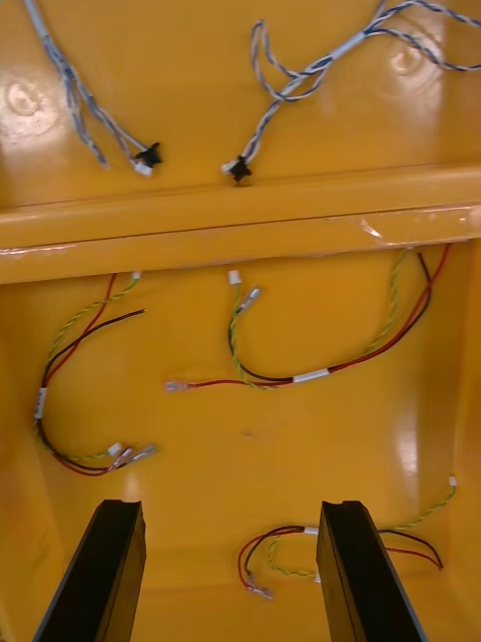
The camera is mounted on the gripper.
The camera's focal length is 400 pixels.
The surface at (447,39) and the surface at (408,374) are 19.3 cm apart.
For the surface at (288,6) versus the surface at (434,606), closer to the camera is the surface at (288,6).
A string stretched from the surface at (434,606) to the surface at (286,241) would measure 30.8 cm.
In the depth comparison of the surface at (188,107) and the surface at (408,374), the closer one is the surface at (188,107).
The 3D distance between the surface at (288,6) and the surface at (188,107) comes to 7.0 cm.
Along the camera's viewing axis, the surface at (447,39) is 20.6 cm out.
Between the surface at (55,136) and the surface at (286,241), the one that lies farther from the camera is the surface at (55,136).
